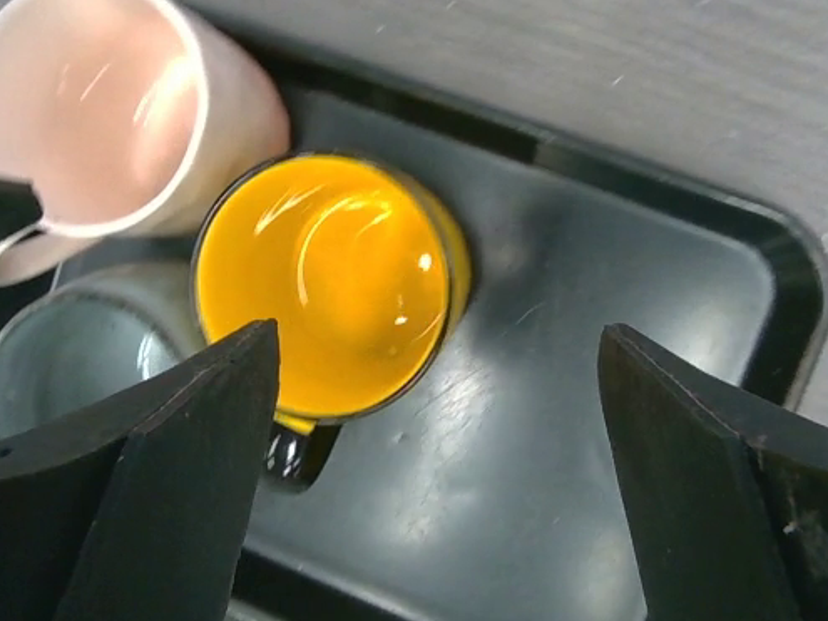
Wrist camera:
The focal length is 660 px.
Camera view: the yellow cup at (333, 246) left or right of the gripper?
Left.
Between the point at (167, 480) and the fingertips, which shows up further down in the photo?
The point at (167, 480).
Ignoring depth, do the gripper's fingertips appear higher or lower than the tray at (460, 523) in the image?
Higher.
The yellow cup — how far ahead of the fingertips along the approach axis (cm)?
8.2 centimeters.
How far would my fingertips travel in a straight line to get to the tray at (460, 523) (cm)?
17.5 centimeters.
